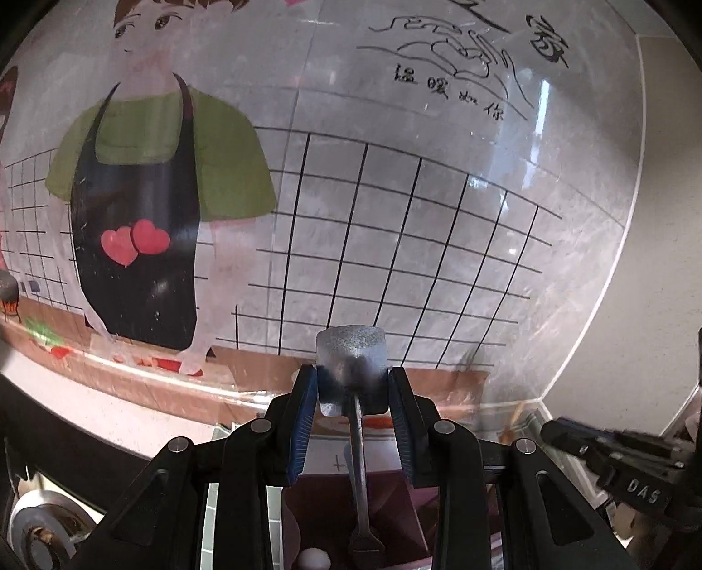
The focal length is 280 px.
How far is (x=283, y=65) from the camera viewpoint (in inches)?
5.77

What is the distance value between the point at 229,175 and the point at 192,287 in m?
0.101

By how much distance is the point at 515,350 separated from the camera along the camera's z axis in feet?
0.929

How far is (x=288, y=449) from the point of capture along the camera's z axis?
0.065m

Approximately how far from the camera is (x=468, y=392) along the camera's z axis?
303 millimetres

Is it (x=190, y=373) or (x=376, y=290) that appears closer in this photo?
(x=376, y=290)

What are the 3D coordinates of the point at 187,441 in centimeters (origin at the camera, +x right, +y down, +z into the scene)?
(-4.6, 4.3, 5.9)

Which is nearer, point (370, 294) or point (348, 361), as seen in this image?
point (348, 361)

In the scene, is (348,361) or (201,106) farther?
(201,106)

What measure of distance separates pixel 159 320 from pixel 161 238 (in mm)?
85

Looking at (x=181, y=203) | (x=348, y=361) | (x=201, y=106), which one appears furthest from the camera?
(x=181, y=203)

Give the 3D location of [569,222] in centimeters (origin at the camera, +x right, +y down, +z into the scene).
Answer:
(22.4, -6.8, 21.6)

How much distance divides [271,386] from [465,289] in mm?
215

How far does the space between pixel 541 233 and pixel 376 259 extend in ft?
0.541

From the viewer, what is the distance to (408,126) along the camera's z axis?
6.88 inches

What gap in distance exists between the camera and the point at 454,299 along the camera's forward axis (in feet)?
0.797

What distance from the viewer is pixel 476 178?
19.5 centimetres

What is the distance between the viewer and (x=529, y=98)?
0.532ft

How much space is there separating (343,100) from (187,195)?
0.440 ft

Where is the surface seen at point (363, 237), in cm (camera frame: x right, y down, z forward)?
(0.9, -3.6, 21.0)

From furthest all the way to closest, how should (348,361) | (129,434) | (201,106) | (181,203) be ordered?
(129,434) → (181,203) → (201,106) → (348,361)

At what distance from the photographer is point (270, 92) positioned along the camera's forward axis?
6.11 inches

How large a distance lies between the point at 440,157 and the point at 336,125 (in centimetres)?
7.9
